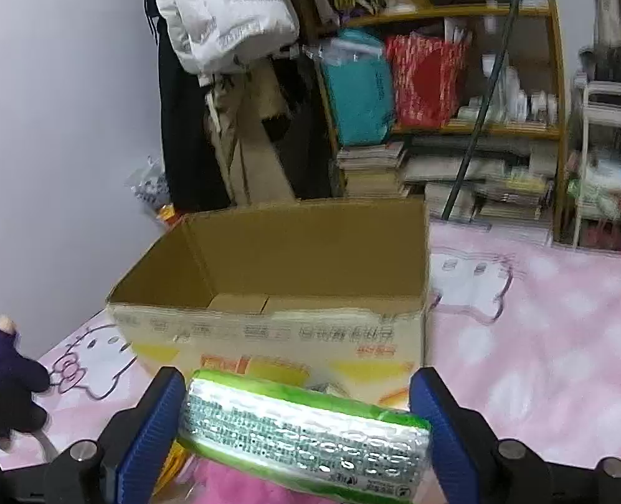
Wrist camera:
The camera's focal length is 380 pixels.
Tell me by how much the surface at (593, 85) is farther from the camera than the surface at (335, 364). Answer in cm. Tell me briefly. by 34.9 centimeters
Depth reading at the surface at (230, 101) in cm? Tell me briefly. Depth: 108.0 centimeters.
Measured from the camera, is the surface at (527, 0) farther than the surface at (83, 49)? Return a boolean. False
